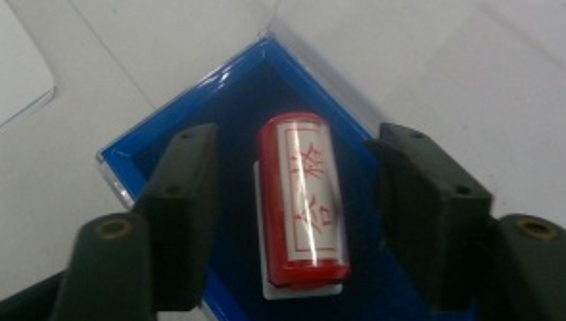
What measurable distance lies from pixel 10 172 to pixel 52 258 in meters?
0.042

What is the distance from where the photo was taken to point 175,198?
0.243 ft

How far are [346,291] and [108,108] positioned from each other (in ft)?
0.400

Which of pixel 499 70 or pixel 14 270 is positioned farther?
pixel 499 70

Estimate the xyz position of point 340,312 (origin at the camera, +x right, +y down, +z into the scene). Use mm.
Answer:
(18, 49, 138)

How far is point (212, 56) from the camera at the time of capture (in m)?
0.186

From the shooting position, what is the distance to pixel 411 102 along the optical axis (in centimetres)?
18.0

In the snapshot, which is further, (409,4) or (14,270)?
(409,4)

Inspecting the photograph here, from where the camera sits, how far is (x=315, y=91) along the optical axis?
0.161 meters

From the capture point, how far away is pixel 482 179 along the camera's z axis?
17.0cm

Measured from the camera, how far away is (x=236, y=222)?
14.7cm

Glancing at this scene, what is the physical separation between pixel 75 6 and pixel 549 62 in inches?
8.73

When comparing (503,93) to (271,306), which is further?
(503,93)

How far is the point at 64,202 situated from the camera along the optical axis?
0.534ft

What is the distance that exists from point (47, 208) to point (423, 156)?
0.145 m

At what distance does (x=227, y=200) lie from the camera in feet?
0.489

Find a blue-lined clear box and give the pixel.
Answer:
[158,135]

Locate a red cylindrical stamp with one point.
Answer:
(306, 197)

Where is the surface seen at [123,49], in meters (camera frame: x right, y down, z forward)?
(-0.074, -0.052, 0.187)
